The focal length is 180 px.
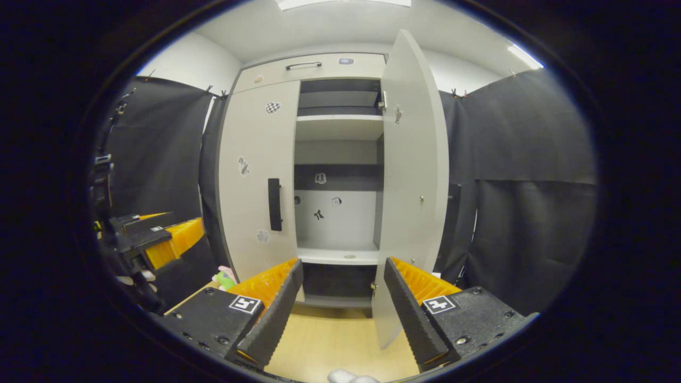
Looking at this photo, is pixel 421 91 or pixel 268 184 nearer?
pixel 421 91

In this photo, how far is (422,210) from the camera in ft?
0.671

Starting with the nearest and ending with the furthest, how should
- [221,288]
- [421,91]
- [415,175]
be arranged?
[421,91] < [415,175] < [221,288]

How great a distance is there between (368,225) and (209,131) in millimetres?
1169

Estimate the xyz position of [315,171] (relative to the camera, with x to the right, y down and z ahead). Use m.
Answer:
(-0.111, -0.116, 0.716)

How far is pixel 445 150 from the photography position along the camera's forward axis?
15.8cm

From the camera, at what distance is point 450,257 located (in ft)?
3.139

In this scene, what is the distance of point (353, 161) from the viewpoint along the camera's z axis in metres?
0.695

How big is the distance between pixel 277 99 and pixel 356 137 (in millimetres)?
329

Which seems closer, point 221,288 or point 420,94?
point 420,94

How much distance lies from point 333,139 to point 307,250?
1.602 feet

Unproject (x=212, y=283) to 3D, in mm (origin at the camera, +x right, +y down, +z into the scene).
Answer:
(-658, 505, 561)

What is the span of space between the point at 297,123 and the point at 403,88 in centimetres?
30.5

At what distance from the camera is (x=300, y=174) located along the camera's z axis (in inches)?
28.41

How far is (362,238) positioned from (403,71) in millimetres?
703

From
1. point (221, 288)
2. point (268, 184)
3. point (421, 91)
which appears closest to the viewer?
point (421, 91)

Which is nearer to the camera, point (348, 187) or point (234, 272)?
point (234, 272)

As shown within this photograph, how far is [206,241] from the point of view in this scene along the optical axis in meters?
0.837

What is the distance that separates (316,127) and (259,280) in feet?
1.573

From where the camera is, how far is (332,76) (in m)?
0.377

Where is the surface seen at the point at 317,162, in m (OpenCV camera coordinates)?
(-0.104, -0.159, 0.708)

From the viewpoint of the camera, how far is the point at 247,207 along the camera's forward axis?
1.396ft

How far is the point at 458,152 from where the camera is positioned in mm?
875
